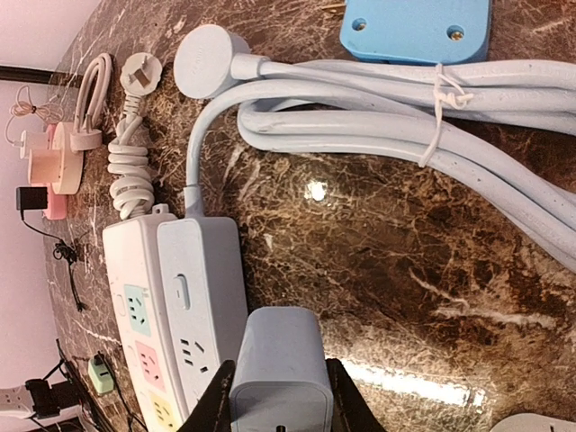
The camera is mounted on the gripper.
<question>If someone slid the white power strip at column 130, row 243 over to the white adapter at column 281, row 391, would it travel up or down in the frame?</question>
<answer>down</answer>
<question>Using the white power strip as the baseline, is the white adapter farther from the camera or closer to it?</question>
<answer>closer</answer>
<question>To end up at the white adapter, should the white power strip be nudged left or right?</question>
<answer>right</answer>
